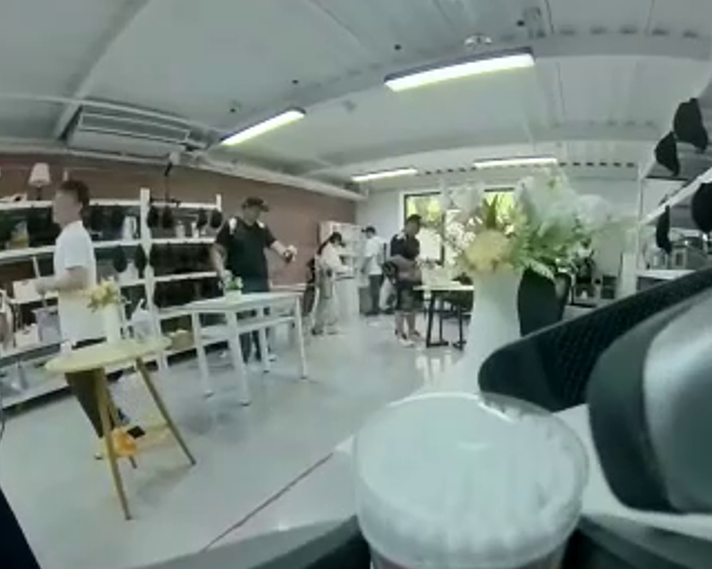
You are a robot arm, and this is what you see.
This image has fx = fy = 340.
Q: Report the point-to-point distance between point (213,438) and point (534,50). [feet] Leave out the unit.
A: 11.8
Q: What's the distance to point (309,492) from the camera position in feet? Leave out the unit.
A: 4.7
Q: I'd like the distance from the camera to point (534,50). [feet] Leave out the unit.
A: 7.2
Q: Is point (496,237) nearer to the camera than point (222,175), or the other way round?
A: point (496,237)
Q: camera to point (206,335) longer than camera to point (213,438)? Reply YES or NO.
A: YES
